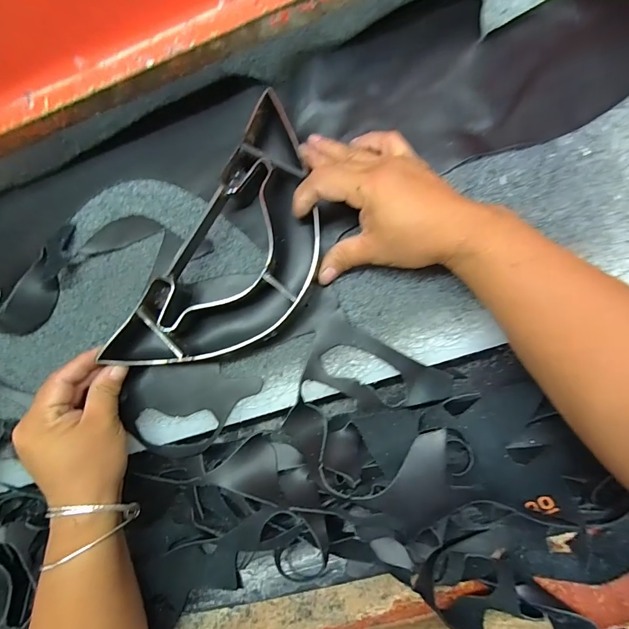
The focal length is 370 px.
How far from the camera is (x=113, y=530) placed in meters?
0.285

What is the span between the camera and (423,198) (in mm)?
251

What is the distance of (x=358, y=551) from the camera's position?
296mm

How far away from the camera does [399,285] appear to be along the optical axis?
30.9 cm

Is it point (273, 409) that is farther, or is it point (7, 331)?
point (7, 331)

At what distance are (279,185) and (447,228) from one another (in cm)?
14.6

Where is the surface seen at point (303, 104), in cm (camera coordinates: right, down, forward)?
(-1.0, -18.7, 33.0)

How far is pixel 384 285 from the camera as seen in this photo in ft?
1.019

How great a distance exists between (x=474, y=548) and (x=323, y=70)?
416mm

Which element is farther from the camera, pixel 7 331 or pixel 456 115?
pixel 7 331

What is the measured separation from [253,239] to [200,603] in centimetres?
31.7

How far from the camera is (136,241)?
1.151ft

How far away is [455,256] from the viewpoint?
255 mm

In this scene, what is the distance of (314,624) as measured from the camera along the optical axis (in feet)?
1.006

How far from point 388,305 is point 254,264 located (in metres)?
0.122

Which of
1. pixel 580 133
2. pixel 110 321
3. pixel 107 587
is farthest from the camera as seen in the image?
pixel 110 321

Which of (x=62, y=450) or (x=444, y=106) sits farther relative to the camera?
(x=444, y=106)

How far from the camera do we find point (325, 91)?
33.1cm

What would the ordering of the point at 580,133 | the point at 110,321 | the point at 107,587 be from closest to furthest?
1. the point at 107,587
2. the point at 580,133
3. the point at 110,321

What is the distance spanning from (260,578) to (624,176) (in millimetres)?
438

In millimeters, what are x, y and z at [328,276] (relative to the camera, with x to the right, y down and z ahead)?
(12, -32, 306)

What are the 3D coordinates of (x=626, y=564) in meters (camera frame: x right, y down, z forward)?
(0.232, 0.185, 0.275)

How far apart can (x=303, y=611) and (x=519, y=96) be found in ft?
1.514
